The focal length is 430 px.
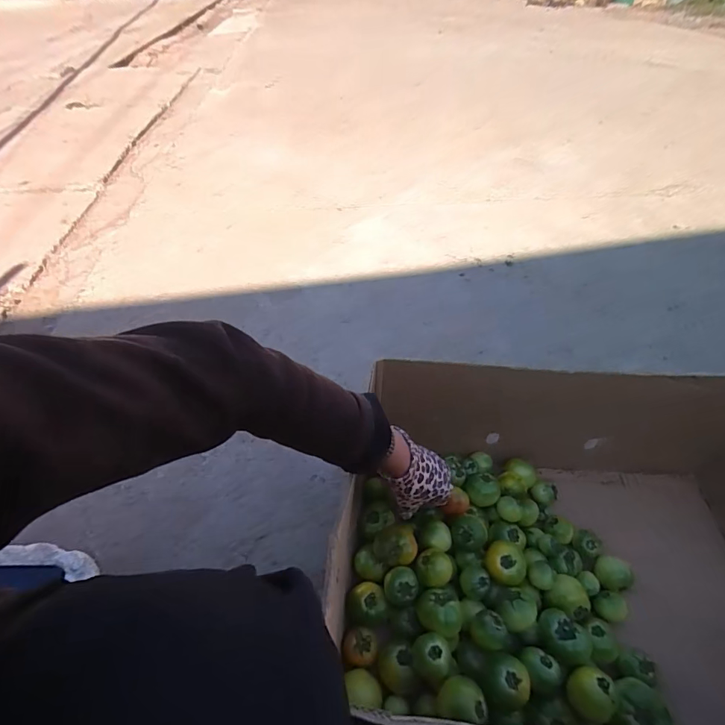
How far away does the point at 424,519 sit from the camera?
0.56 m

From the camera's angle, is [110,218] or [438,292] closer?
[438,292]

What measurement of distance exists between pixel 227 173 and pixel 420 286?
1021mm

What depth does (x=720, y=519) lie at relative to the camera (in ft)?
2.04

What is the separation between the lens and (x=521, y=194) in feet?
4.63

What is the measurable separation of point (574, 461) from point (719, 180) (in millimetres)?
1539

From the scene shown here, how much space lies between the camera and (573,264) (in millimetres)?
1066

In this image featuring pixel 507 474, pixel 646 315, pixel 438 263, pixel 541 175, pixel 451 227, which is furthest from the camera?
pixel 541 175

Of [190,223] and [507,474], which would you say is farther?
[190,223]

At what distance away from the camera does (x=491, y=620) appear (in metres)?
0.46

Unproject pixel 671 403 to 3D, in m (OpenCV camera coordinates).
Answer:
(0.410, 0.054, 0.567)

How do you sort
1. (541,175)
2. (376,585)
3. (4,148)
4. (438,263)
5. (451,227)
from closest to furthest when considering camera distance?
(376,585) < (438,263) < (451,227) < (541,175) < (4,148)

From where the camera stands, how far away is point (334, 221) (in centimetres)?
129.3

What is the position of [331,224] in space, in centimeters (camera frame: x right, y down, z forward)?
(-9.3, -41.4, 127.9)

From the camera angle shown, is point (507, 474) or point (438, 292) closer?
point (507, 474)

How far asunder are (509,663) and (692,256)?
119.5cm

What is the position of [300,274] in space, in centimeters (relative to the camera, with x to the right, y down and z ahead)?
(-15.5, -22.1, 106.6)

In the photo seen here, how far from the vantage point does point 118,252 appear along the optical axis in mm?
1172

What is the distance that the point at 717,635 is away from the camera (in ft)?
1.71

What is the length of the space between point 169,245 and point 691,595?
4.350 ft

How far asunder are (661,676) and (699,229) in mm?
1324

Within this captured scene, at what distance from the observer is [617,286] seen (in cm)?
101.6

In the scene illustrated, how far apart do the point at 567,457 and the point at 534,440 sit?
7.2 centimetres
